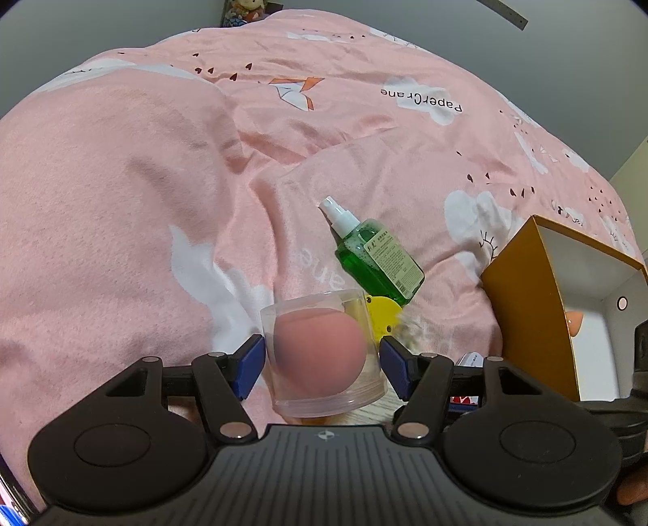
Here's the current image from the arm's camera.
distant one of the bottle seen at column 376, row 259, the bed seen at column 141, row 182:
the bottle
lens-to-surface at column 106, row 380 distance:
8.1cm
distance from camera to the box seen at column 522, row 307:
26.3cm
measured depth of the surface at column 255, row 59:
43.5cm
